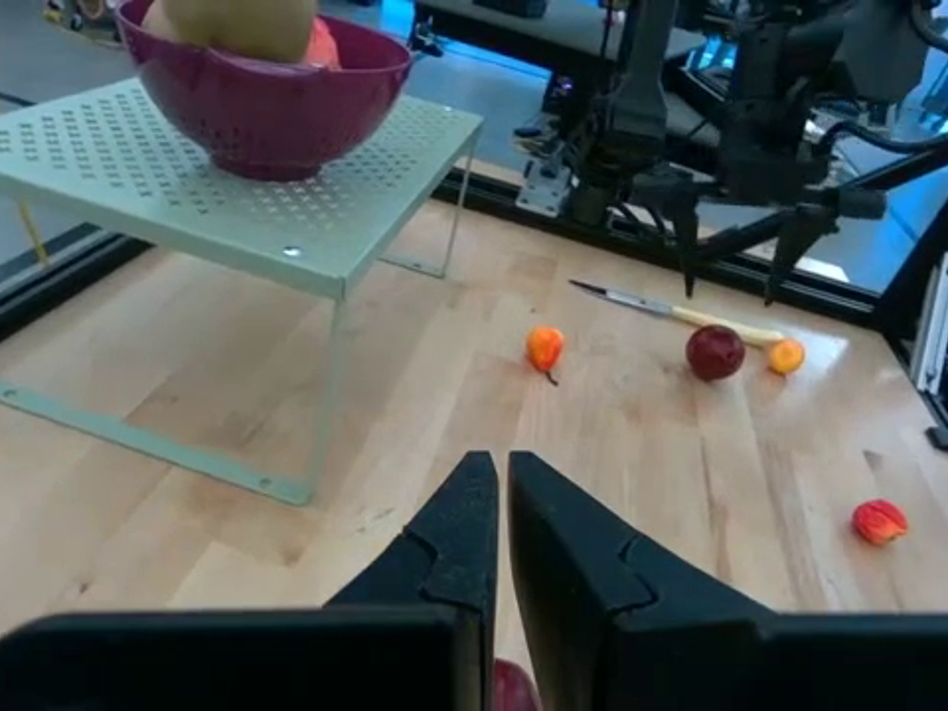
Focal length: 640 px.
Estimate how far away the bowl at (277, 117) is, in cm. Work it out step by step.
True size ≈ 12.1 cm
Edges: (142, 84), (390, 107)
Size in the image = √((390 - 142)² + (107 - 84)²) = 249 px
Distance from the camera = focal length · true size / size in the image = 640 · 12.1 / 249 = 31.1 cm
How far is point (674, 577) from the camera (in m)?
0.064
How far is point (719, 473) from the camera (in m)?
0.469
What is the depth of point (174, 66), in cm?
28.4
